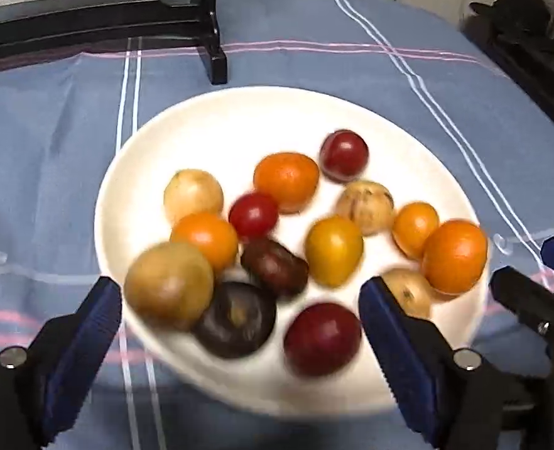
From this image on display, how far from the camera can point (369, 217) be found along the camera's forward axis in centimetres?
24.3

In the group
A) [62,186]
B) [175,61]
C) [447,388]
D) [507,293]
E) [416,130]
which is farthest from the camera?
[175,61]

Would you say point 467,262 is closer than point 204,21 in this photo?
Yes

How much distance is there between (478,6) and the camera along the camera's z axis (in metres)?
1.004

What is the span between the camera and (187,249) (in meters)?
0.174

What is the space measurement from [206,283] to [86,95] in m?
0.253

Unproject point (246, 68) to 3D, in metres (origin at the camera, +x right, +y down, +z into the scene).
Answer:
(-0.030, -0.163, 0.380)

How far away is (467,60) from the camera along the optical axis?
18.34 inches

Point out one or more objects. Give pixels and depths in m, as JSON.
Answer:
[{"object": "black stand", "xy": [66, 29], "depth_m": 0.322}, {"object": "tan round fruit", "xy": [170, 285], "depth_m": 0.163}, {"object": "blue striped cloth", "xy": [0, 170], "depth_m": 0.244}, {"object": "red plum", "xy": [322, 338], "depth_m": 0.176}, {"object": "round white plate", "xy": [176, 132], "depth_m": 0.269}, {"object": "dark purple round fruit", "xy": [236, 319], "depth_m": 0.187}]

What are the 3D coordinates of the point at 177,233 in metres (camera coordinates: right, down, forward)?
(-0.053, 0.005, 0.201)

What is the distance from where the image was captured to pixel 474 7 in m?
1.007

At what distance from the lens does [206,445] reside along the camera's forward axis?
172 mm

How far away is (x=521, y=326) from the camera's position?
0.236 metres

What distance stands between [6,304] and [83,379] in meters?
0.147

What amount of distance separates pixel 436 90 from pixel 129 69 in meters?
0.343

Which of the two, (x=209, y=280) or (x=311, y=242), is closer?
(x=209, y=280)

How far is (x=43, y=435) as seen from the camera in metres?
0.059

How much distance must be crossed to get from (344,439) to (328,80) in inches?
12.95
